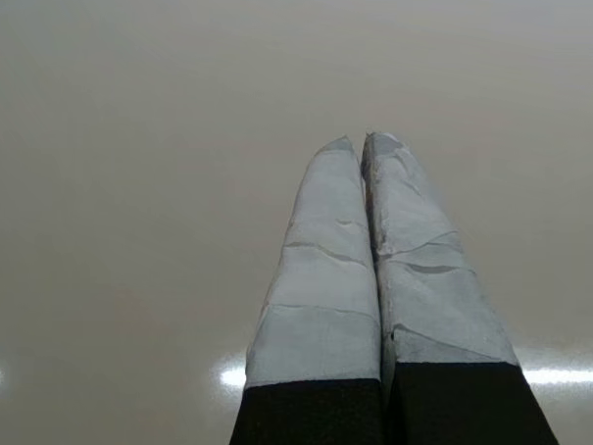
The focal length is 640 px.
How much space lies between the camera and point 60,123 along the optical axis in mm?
201

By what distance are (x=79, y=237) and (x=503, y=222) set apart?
0.400 ft

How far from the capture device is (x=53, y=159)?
196 mm

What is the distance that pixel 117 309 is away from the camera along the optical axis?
176 millimetres

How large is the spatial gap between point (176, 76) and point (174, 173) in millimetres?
36

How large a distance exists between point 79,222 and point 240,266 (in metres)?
0.050

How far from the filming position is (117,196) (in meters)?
0.190

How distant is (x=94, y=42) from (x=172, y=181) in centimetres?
6.2

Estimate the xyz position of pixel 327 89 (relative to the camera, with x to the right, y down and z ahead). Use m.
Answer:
(0.010, -0.043, 0.204)

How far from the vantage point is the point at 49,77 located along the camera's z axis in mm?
209

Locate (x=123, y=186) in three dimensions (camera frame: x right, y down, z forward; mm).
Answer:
(-52, -11, 191)

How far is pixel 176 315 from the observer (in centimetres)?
17.4

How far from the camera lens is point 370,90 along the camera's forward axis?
0.665ft

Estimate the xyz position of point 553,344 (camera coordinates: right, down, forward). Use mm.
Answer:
(68, 32, 168)

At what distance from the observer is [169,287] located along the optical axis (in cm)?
17.8

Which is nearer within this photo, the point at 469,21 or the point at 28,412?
the point at 28,412

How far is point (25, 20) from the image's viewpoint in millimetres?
219

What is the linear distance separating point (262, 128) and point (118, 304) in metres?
0.068

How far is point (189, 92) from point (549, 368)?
0.134 meters
